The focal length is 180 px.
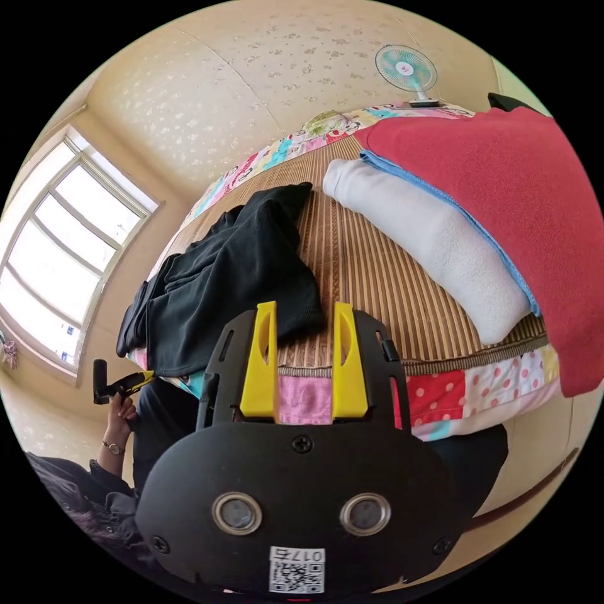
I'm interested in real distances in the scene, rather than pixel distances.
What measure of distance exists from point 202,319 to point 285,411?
0.25 metres

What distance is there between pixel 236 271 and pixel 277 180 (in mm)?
567

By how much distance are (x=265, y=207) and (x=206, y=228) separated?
2.217 ft

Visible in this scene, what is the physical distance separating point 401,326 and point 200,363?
1.173ft

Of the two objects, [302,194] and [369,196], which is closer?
[369,196]

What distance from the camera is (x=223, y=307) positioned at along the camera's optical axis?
0.33 m

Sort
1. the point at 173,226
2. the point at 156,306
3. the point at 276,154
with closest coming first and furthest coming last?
the point at 156,306 < the point at 276,154 < the point at 173,226

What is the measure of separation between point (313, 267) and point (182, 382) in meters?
0.39

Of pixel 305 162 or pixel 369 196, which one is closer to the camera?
pixel 369 196

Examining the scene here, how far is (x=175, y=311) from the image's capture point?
0.42 m

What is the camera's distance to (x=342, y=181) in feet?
0.86

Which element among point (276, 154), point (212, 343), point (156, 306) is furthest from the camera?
point (276, 154)

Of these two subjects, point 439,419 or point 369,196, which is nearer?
point 439,419

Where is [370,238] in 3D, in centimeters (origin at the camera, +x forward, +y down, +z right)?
(26.2, -11.5, 11.5)

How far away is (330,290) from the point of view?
0.25m

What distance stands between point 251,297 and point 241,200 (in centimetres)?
65.9

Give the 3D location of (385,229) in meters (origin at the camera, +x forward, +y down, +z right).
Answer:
(0.221, -0.112, 0.121)

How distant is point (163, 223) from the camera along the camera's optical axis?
62.76 inches

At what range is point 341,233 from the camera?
0.969ft

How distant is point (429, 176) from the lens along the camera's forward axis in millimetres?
128

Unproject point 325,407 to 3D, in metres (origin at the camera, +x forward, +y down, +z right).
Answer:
(0.184, 0.113, 0.029)

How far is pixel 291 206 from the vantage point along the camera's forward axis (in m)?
0.36

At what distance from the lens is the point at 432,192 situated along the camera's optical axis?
13.9cm
